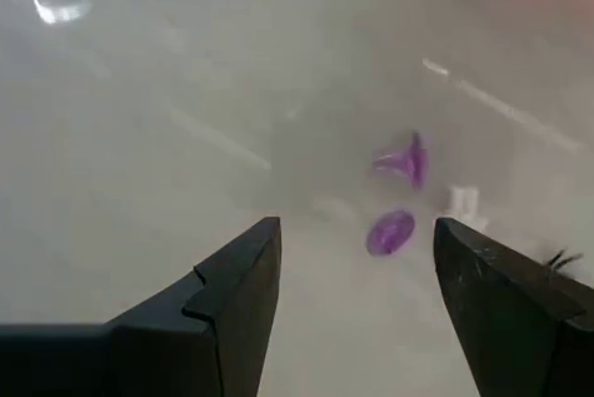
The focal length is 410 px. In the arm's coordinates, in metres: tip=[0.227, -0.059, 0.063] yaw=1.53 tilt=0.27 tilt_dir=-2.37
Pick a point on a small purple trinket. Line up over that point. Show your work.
Small purple trinket: pixel (394, 228)
Where the gripper would land: (384, 187)
Offset right in the picture ≈ 0.005 m
Offset up in the picture ≈ -0.019 m
Picture right, in the arm's axes = (cos(yaw), sin(yaw)) = (cos(1.53), sin(1.53)) = (0.041, 0.999)
Picture up, in the arm's axes = (-sin(yaw), cos(yaw)) = (-0.999, 0.041)
Move = offset right · picture right + offset up · picture up = 0.005 · (0.041, 0.999) + (-0.019) · (-0.999, 0.041) = (0.019, 0.004) m
New position = tip + move = (0.227, -0.059) + (0.019, 0.004) = (0.246, -0.055) m
Length of the move = √(0.019² + 0.004²) = 0.019 m
Lined up before the move (within 0.02 m)? 0.019 < 0.02, so yes
